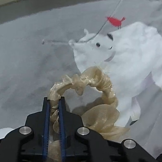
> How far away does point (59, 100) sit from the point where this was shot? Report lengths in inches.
4.4
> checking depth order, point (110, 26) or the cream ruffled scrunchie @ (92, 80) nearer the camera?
cream ruffled scrunchie @ (92, 80)
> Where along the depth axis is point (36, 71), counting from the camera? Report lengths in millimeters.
140
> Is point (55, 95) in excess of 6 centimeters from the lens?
Yes.
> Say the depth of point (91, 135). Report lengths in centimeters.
7.5
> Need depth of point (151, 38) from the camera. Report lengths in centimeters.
19.5
